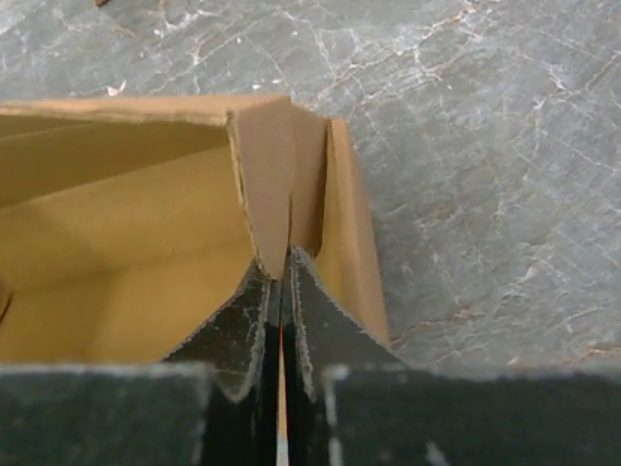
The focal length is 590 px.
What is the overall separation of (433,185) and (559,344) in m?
0.076

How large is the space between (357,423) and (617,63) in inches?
9.99

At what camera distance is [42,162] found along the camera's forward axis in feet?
0.587

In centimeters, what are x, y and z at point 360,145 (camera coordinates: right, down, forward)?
(2.2, -3.9, 25.8)

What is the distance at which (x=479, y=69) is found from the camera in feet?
0.839

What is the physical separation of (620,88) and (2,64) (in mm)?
335

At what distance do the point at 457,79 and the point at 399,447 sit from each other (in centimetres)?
24.5

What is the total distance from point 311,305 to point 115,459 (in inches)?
2.98

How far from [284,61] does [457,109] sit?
0.089 m

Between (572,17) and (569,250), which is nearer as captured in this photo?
(569,250)

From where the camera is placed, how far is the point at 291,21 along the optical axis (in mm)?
294

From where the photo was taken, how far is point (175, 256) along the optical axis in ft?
0.795

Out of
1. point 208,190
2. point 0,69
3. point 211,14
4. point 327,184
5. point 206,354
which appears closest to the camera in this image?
point 206,354

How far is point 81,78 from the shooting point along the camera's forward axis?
1.049 feet

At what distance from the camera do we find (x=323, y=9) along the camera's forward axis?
0.291 meters

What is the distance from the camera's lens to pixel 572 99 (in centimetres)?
24.0

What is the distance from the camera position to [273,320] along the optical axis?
103 millimetres

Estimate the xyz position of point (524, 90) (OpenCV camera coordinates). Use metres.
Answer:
(0.091, -0.060, 0.247)

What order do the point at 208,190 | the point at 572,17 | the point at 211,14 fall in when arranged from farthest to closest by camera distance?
the point at 211,14 → the point at 572,17 → the point at 208,190

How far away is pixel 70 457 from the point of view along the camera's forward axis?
0.031m

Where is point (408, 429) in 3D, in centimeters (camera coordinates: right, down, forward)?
(0.5, 1.1, 3.3)

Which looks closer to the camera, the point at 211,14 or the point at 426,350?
the point at 426,350

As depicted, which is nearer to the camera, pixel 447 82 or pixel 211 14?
pixel 447 82
